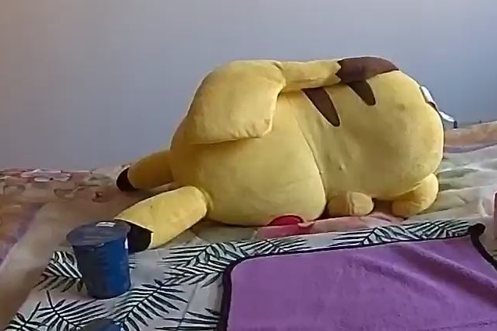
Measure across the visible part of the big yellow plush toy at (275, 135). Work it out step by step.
True size: about 21.5 cm
Opposite edges: (266, 60), (286, 214)
Apparent size = sqrt((286 - 266)^2 + (214 - 60)^2) = 155 px
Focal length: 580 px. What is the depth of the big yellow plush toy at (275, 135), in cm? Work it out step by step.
Distance from the camera = focal length * true size / apparent size = 580 * 21.5 / 155 = 80.5 cm
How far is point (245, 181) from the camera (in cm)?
75.7
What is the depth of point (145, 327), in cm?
52.1
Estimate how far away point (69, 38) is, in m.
1.701
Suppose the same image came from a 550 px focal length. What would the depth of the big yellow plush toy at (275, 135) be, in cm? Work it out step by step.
Distance from the camera = focal length * true size / apparent size = 550 * 21.5 / 155 = 76.3 cm
